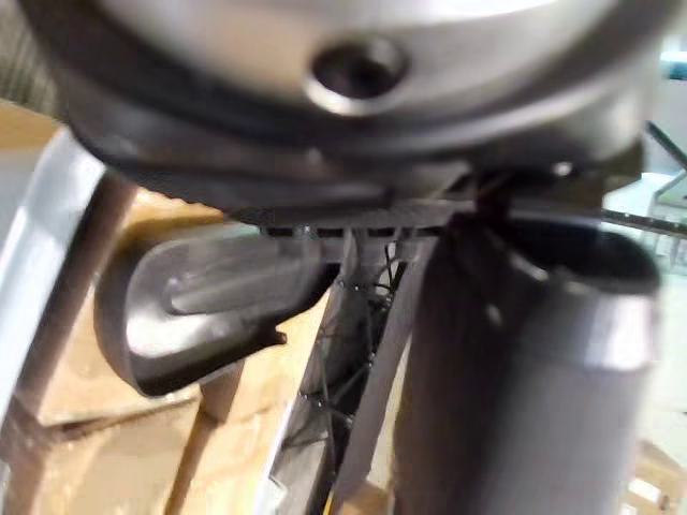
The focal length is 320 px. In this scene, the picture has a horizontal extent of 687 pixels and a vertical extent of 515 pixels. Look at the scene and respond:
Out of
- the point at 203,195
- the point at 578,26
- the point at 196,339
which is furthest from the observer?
the point at 196,339

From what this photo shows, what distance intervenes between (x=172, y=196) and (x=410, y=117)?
4.7 cm

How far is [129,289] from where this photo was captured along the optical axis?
236 millimetres

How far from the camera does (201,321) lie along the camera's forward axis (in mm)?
332

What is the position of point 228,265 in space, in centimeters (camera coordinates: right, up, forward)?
(-13.6, 1.1, 33.7)

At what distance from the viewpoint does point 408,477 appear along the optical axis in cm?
7.0

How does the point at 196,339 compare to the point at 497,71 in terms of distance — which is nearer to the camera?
the point at 497,71

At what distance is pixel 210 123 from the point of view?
47mm

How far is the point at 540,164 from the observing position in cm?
5.2

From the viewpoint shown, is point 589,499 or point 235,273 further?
point 235,273

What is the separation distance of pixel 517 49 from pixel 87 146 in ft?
0.216

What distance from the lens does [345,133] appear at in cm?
4.8

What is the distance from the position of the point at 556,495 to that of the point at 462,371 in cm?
2.1

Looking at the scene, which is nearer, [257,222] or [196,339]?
[257,222]

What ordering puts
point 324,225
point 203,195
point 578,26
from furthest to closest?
1. point 324,225
2. point 203,195
3. point 578,26

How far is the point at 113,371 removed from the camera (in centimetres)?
27.3

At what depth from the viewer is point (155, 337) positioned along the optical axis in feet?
0.969

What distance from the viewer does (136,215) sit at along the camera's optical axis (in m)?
0.239

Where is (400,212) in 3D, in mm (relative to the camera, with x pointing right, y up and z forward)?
(10, 14, 71)

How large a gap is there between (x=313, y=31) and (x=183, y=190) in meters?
0.038

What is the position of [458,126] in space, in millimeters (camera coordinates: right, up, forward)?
(14, 21, 46)

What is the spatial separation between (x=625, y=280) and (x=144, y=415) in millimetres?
396
